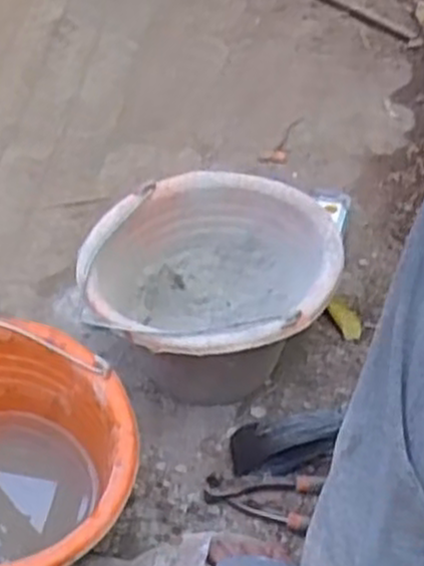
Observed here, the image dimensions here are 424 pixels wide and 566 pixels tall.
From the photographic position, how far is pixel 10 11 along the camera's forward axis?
1430mm

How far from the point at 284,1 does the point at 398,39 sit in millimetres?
228

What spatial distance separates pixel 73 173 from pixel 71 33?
35.5cm

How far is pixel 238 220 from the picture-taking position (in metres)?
0.924

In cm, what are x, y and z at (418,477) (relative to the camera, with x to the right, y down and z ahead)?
(14.2, 13.4, 54.4)

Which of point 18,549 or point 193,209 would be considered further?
point 193,209

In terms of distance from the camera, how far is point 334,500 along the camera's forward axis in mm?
609

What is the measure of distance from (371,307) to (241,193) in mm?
215

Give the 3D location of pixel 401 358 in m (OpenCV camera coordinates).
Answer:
(0.129, 0.053, 0.550)

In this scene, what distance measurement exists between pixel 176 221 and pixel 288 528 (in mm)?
358

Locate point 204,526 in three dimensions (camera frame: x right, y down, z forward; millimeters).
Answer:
(-7, 242, 774)

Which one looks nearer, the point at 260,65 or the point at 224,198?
the point at 224,198

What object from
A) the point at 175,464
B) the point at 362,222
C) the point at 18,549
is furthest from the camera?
the point at 362,222

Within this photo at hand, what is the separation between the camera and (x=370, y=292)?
996 millimetres

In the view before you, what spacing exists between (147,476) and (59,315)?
0.809 feet

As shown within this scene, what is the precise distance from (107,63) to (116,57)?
23mm

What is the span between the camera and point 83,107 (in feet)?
4.161

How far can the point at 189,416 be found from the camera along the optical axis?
34.52 inches

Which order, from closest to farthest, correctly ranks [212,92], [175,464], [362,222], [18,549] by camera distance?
[18,549] < [175,464] < [362,222] < [212,92]

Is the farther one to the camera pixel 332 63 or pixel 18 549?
pixel 332 63

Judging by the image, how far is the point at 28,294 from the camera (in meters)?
1.004

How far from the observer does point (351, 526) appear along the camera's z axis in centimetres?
58.7

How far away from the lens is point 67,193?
1140 millimetres
